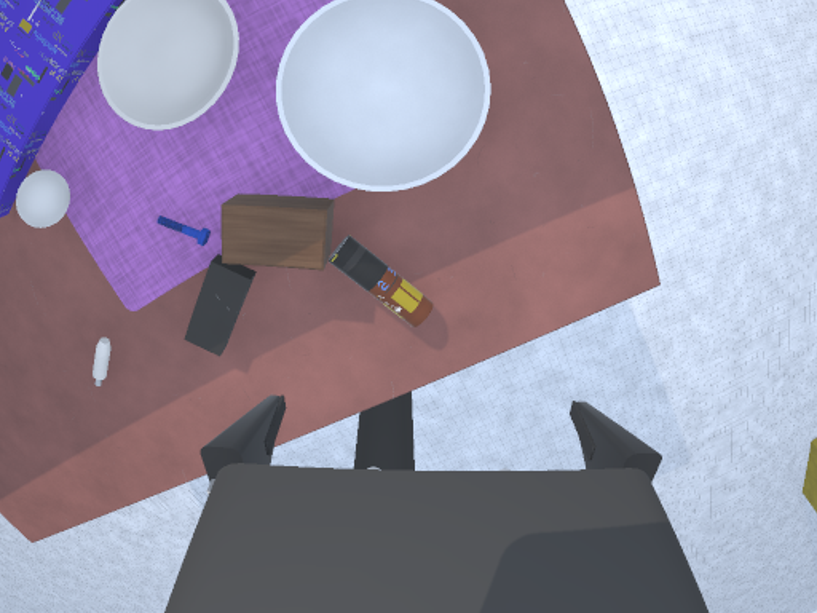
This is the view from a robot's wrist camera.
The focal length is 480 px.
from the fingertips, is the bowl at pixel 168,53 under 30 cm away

yes

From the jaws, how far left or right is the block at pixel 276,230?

For the fingers to line up with the block at pixel 276,230, the hand should shift 8.2 cm left.

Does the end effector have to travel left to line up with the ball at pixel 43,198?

yes

